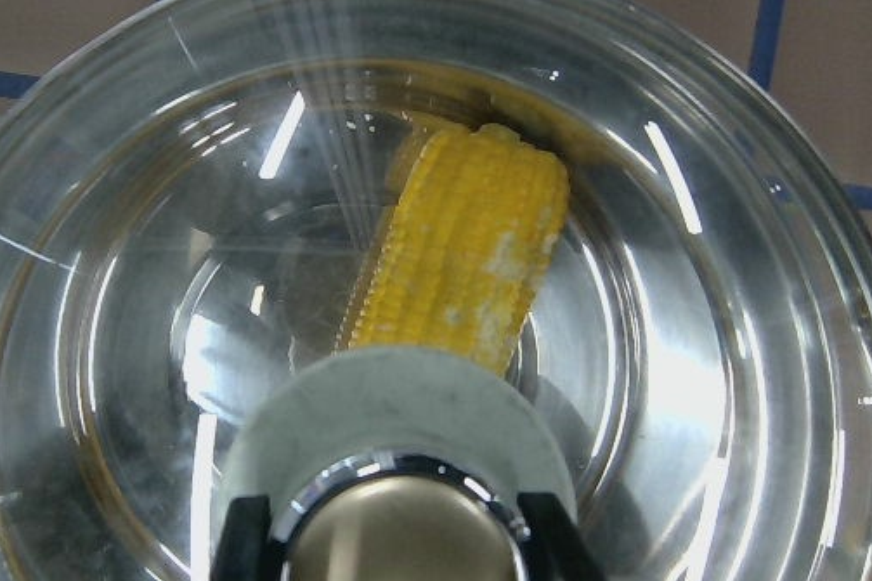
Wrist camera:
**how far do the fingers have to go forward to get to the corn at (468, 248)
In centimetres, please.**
8.6 centimetres

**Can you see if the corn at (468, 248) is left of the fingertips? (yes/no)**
No

